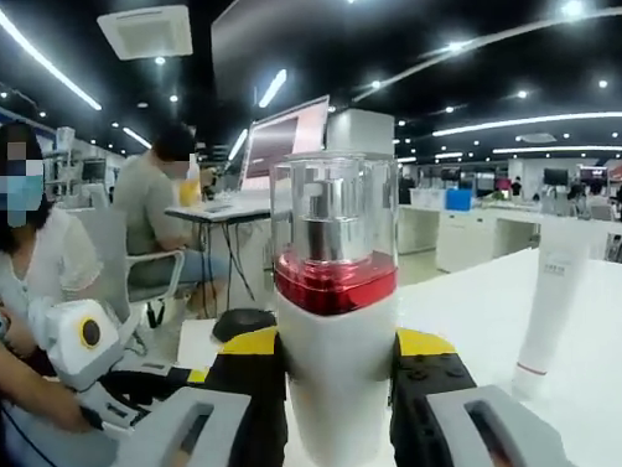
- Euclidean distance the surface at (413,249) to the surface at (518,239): 65 inches
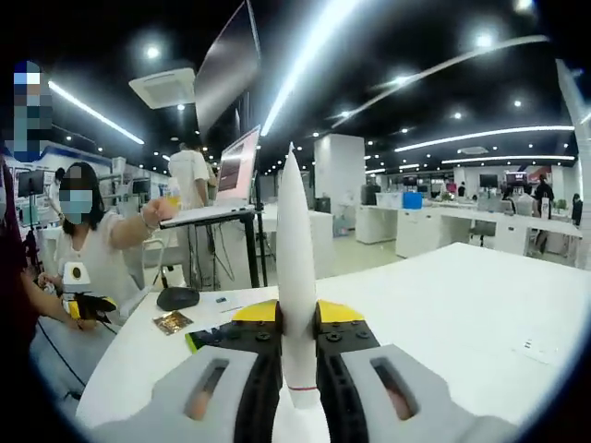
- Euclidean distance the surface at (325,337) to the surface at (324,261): 81 inches
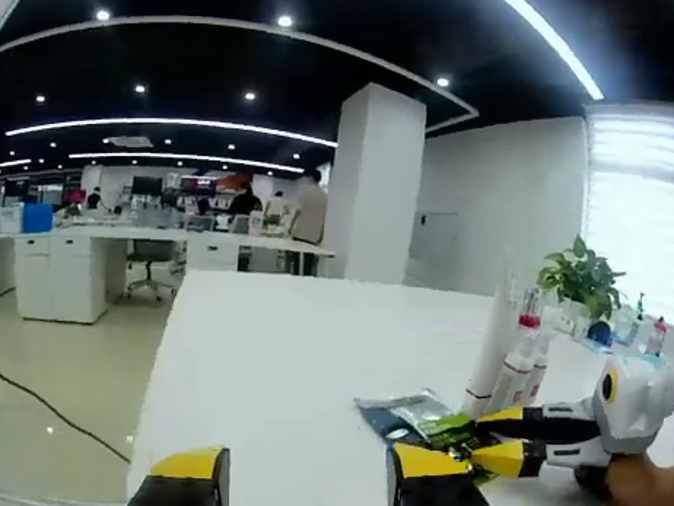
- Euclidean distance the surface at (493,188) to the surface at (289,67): 94 inches
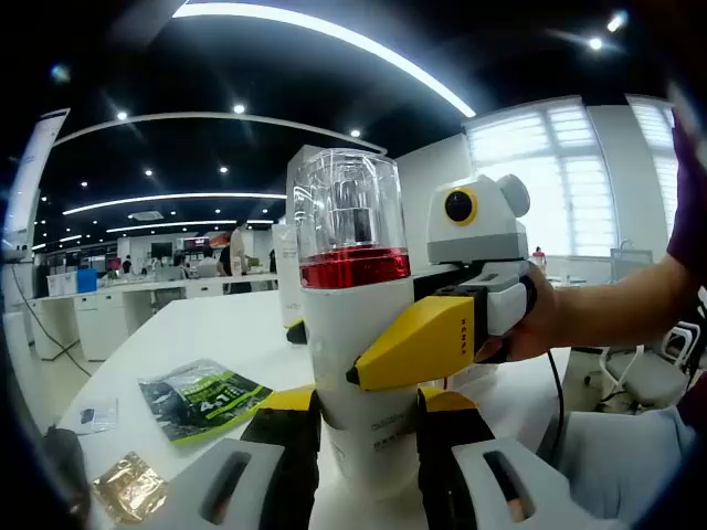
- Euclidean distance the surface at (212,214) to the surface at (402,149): 172 inches
